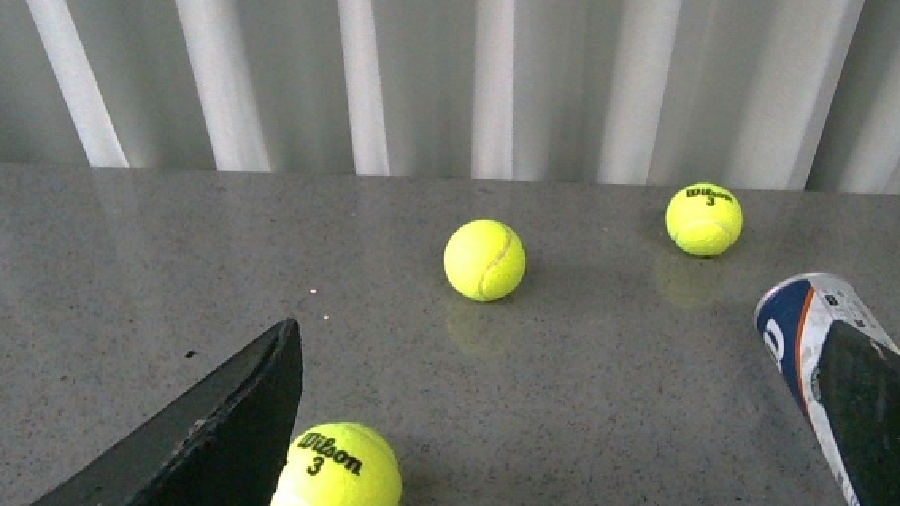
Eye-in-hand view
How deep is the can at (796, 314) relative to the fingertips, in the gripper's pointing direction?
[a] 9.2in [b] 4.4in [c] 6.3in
[a] 9.2in
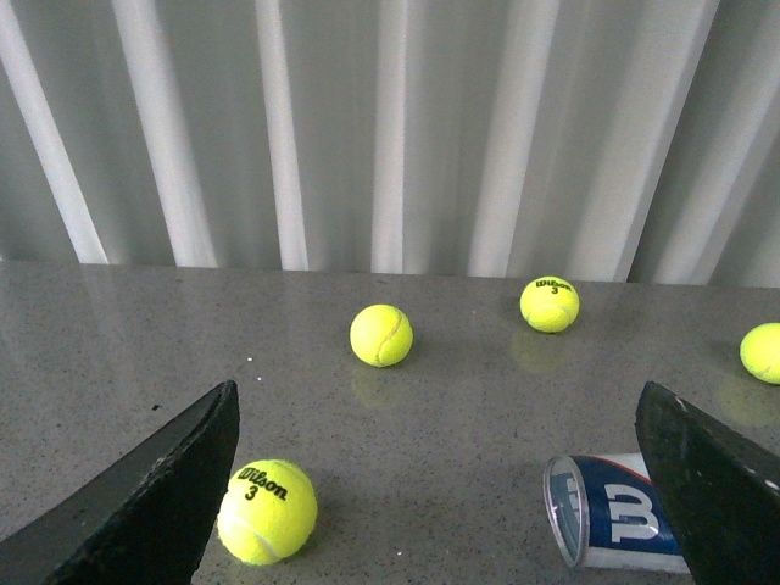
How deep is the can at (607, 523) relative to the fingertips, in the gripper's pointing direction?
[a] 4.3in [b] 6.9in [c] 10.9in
[a] 4.3in
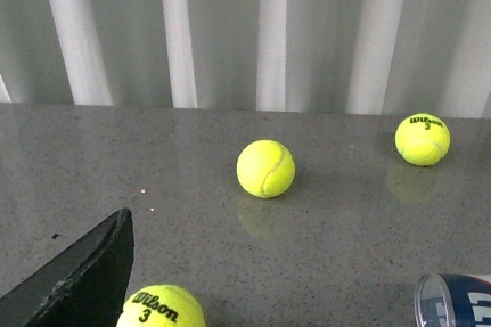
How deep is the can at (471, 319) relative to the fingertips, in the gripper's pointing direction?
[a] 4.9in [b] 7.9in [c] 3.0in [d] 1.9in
[a] 4.9in
